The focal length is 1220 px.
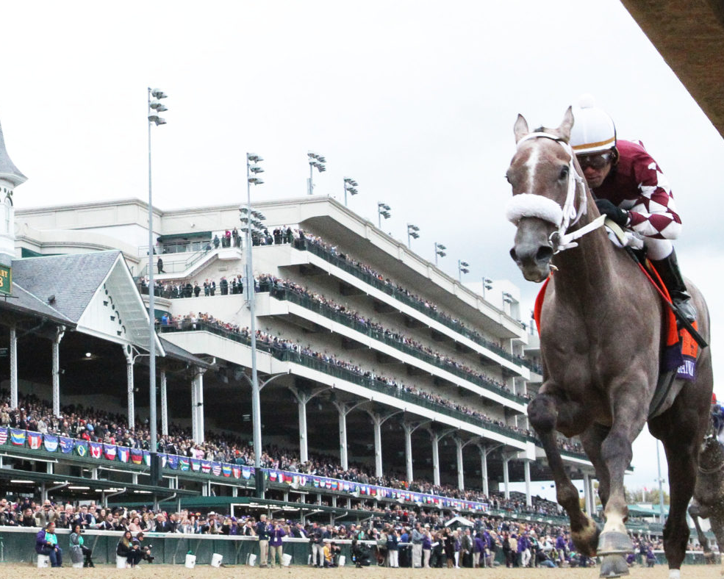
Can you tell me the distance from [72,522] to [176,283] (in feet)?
136

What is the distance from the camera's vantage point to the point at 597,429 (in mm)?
8776

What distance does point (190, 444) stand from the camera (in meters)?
47.7

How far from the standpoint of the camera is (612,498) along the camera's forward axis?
307 inches

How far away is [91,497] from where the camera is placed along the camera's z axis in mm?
41662

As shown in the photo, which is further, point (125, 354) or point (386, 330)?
point (386, 330)

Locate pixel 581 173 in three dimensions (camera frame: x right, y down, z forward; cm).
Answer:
(145, -77, 814)

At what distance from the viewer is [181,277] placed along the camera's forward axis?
6808 cm

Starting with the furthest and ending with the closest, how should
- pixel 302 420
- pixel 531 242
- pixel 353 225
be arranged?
pixel 353 225, pixel 302 420, pixel 531 242

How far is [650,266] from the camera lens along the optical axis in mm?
8907

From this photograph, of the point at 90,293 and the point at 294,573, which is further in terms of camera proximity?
the point at 90,293

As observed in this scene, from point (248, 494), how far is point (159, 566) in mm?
23715

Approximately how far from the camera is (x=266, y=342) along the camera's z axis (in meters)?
60.2

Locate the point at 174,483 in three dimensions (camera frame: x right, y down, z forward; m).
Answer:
(-7.14, 7.38, 46.40)

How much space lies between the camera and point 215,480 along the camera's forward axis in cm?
4725

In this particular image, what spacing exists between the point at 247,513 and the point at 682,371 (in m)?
39.0

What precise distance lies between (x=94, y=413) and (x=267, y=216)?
77.2 ft

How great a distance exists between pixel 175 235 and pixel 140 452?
35.8m

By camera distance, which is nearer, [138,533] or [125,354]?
[138,533]

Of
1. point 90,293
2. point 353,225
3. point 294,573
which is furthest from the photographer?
point 353,225

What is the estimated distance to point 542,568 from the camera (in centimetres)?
4285

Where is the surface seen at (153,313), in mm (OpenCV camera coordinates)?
(-7471, 855, 43606)

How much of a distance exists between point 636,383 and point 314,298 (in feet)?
194
